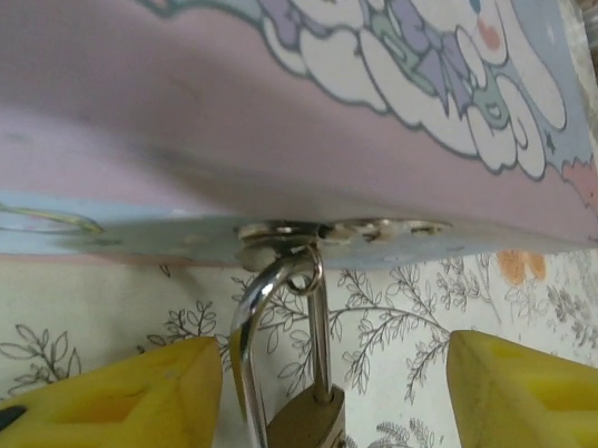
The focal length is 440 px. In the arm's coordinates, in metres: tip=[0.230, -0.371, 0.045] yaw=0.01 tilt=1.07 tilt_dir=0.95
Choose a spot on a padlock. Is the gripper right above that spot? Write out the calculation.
Padlock: at (306, 428)
Going straight down, the gripper lands at: (321, 355)
Gap right in the picture ~ 0.003 m
Gap up in the picture ~ -0.015 m
Picture right, in the arm's axes = (cos(yaw), sin(yaw)) = (cos(0.01), sin(0.01)) = (1.000, 0.010)
Picture up, in the arm's axes = (-sin(yaw), cos(yaw)) = (-0.010, 1.000)
Move = gap right * picture right + gap up * picture up = 0.003 * (1.000, 0.010) + (-0.015) * (-0.010, 1.000) = (0.003, -0.015) m
Goal = tip + move = (0.230, -0.371) + (0.003, -0.015) = (0.233, -0.386) m
Distance to move = sqrt(0.003**2 + (-0.015)**2) = 0.015 m
Lined up (within 0.02 m)? 0.015 < 0.02, so yes
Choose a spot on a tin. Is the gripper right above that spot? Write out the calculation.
Tin: at (300, 140)
Going straight down, the gripper lands at: (321, 355)
Gap right in the picture ~ -0.051 m
Gap up in the picture ~ 0.020 m
Picture right, in the arm's axes = (cos(yaw), sin(yaw)) = (cos(0.01), sin(0.01)) = (1.000, 0.010)
Picture up, in the arm's axes = (-sin(yaw), cos(yaw)) = (-0.010, 1.000)
Move = gap right * picture right + gap up * picture up = -0.051 * (1.000, 0.010) + 0.020 * (-0.010, 1.000) = (-0.051, 0.019) m
Goal = tip + move = (0.230, -0.371) + (-0.051, 0.019) = (0.179, -0.352) m
Distance to move = sqrt((-0.051)**2 + 0.019**2) = 0.054 m
Lined up (within 0.02 m)? 0.054 >= 0.02, so no
